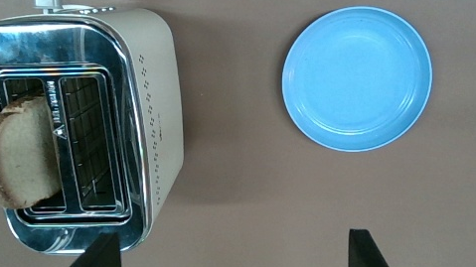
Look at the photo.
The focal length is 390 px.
Could a small leftward step, from the camera's view, help line the gripper up with the toaster?
(a) yes (b) no
(a) yes
Which edge of the toaster, left or right as the camera sees it, should a person grab to hold it at the end farthest from the gripper?
(a) left (b) right
(a) left
